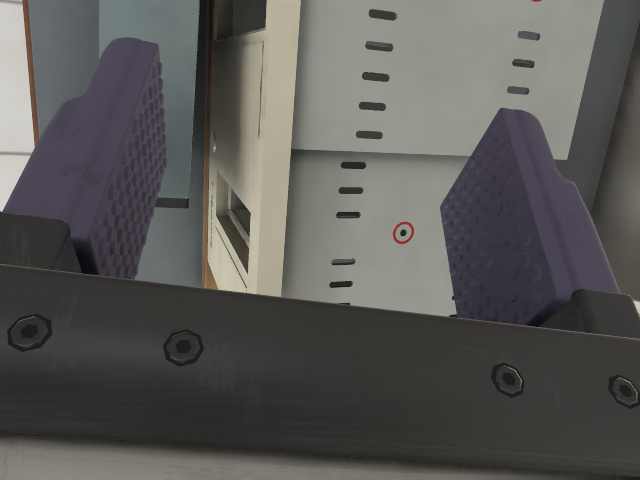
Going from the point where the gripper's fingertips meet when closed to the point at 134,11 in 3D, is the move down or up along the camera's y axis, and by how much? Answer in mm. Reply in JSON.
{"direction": "up", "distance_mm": 73}

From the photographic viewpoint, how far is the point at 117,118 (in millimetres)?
92

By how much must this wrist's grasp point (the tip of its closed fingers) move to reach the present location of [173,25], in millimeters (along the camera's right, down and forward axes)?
(-66, -69, 97)

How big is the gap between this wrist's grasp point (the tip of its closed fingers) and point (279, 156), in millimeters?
92

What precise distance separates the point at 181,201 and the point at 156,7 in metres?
0.088

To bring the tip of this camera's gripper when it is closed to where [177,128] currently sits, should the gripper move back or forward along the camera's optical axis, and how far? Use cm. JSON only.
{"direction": "forward", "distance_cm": 11.1}

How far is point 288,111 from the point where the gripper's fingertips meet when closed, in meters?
0.091

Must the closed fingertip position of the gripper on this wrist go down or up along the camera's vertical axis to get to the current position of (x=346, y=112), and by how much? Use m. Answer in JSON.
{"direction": "up", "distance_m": 0.032}

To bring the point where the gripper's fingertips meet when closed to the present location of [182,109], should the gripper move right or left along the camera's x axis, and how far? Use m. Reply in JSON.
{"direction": "left", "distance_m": 0.065}

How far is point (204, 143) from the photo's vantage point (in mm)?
384

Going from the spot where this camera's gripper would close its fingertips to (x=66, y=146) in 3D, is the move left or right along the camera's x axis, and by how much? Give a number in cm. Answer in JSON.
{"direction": "left", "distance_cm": 4.3}

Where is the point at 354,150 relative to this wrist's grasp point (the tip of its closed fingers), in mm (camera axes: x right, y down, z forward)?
(16, -16, 109)

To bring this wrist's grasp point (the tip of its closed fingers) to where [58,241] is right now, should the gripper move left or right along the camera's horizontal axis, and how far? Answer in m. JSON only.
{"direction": "left", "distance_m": 0.039}

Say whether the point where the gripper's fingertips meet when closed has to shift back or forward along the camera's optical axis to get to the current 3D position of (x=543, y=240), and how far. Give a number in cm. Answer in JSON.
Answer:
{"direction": "back", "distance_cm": 3.3}

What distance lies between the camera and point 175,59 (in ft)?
0.754

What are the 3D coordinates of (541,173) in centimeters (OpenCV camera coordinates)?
(4.7, -1.4, 10.7)

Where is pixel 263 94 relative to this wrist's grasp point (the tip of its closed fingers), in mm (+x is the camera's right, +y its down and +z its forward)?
(-24, -35, 85)

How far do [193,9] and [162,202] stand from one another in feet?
0.295

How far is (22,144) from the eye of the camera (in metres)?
1.080
